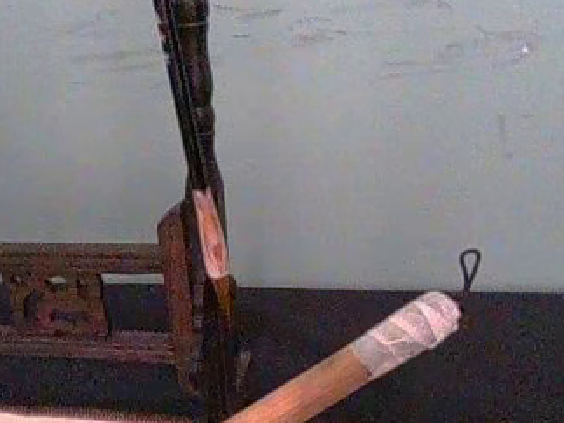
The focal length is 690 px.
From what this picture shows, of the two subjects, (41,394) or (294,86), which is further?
(294,86)

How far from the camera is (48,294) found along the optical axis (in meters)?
0.312

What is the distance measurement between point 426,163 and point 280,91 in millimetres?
101

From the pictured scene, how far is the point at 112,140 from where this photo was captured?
456 millimetres

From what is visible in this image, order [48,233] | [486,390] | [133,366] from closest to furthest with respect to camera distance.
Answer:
[486,390]
[133,366]
[48,233]

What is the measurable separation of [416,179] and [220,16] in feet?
0.508

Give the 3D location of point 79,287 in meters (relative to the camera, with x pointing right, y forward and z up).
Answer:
(-0.092, 0.308, -0.035)

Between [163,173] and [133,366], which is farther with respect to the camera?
[163,173]

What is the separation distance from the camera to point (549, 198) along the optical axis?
433 mm

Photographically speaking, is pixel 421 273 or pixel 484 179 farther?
pixel 421 273

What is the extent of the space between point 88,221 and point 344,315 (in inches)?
7.58

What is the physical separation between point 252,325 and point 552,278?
19.9 centimetres

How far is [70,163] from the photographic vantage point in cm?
46.7

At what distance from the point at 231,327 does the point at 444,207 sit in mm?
201

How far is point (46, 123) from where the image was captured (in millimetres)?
457

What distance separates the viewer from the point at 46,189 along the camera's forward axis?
47.7cm

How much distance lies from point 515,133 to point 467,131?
0.094 ft

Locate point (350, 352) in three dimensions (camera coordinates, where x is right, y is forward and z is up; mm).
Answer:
(21, 209, -43)

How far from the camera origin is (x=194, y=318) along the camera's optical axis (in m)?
0.291

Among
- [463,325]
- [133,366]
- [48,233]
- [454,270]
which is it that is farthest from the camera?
[48,233]

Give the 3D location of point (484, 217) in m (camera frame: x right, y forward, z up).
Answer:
(0.129, 0.443, -0.005)

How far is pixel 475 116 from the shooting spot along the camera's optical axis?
1.376 feet

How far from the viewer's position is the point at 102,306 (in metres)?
0.312
